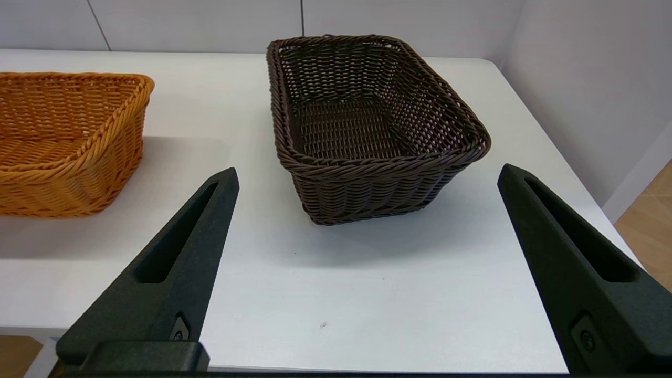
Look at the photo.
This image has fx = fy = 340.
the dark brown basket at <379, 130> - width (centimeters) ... 21.6
